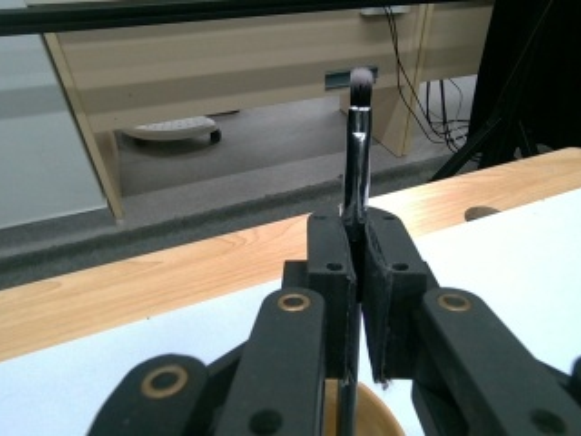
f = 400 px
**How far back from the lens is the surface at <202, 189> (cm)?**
Approx. 152.9 centimeters.

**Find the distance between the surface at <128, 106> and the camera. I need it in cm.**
Approx. 122.2 centimeters.

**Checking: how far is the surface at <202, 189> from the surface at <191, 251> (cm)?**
Approx. 117.8 centimeters.

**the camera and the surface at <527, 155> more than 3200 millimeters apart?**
No.

